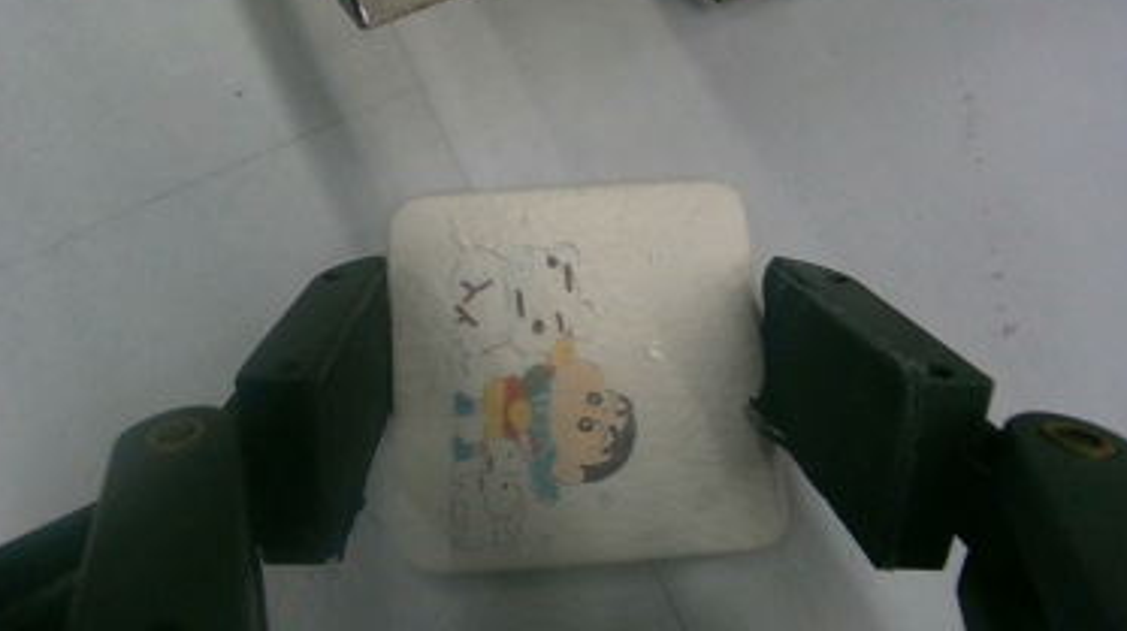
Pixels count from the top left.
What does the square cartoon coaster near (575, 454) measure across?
About 2.0 in
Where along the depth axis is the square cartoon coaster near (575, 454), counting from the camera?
About 3.4 in
